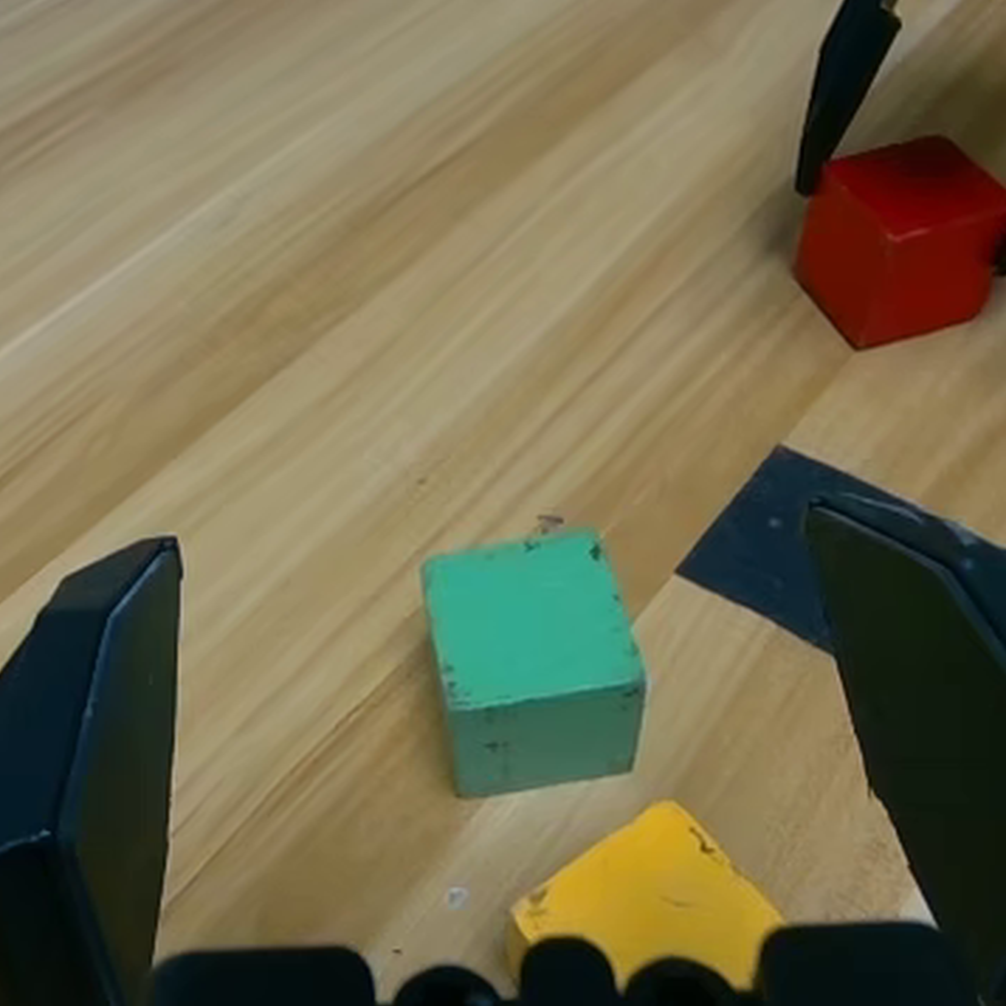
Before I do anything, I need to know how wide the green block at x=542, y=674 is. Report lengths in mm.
About 40 mm.
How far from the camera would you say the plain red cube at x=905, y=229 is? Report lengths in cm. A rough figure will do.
It's about 30 cm away.
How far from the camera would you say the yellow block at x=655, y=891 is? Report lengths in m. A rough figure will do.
Approximately 0.20 m.
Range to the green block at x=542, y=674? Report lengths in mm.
Around 225 mm.
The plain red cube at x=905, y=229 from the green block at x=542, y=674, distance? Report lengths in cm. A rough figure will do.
My estimate is 17 cm.
